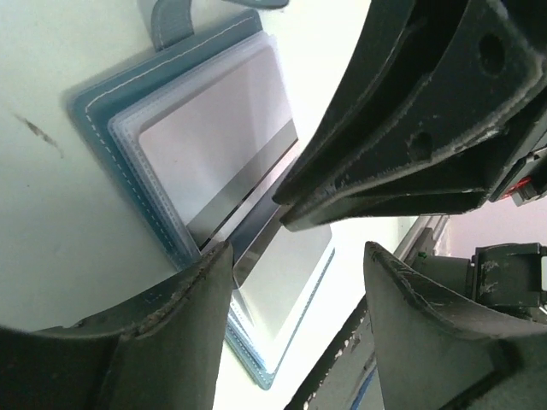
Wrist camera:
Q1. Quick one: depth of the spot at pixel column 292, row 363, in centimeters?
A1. About 22 centimeters.

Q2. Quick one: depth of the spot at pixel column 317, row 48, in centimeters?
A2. About 23 centimeters.

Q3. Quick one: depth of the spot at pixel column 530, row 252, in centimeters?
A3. About 35 centimeters.

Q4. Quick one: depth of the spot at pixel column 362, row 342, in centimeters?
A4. About 31 centimeters.

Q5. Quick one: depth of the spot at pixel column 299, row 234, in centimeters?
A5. About 20 centimeters.

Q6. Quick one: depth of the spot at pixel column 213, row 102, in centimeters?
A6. About 14 centimeters.

